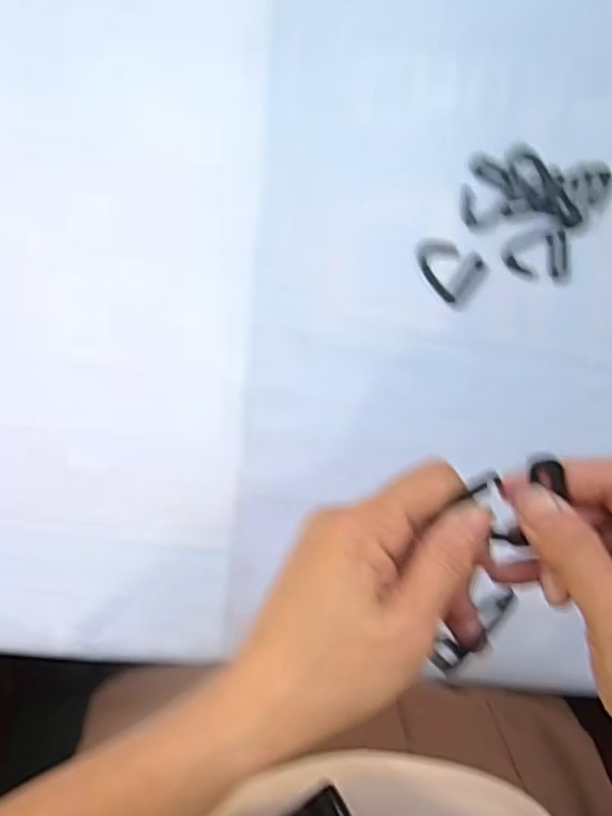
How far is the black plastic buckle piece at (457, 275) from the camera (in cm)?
45.7
